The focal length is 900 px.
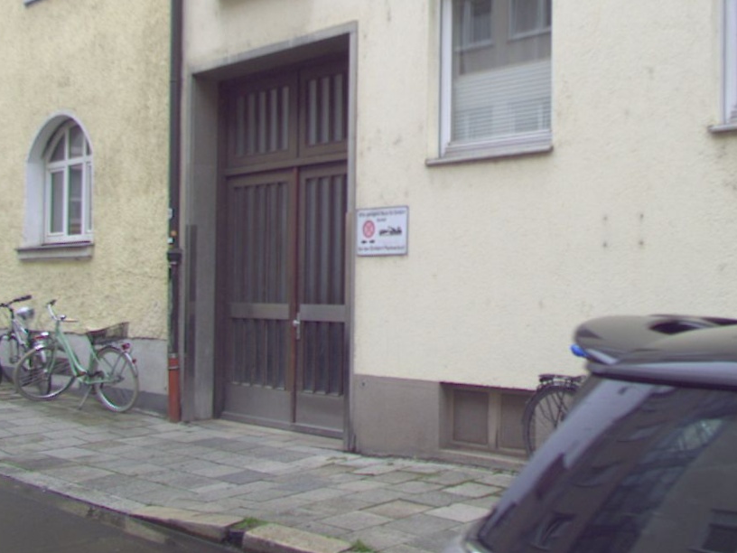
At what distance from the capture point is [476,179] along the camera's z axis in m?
6.84

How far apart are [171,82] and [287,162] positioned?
1632 millimetres

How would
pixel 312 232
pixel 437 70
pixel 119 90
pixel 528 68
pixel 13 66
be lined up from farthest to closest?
pixel 13 66, pixel 119 90, pixel 312 232, pixel 437 70, pixel 528 68

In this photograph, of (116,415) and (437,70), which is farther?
(116,415)

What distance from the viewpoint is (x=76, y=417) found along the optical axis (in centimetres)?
997

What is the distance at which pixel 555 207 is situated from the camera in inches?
248

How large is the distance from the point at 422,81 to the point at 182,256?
141 inches

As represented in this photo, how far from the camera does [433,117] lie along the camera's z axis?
724 centimetres

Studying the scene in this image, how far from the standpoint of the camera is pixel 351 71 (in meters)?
7.77

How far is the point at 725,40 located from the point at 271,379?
5.65m

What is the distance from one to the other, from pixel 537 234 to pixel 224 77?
14.8ft

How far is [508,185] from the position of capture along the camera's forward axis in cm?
658

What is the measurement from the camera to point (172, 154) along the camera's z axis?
9.53 m

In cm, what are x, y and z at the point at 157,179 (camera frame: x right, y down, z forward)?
(-225, -102, 991)

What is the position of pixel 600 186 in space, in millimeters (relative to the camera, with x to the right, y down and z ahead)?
(1586, -597, 6031)

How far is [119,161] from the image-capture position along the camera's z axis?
1055 cm

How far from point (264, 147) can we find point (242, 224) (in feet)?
2.83

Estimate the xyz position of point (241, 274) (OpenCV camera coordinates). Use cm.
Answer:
(-132, -2, 963)

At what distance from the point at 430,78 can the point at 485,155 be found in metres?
0.91

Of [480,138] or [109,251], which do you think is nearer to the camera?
[480,138]

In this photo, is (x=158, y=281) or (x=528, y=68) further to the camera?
(x=158, y=281)

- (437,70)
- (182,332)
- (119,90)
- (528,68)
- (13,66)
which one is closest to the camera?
(528,68)

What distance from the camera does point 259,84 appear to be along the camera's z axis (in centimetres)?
941
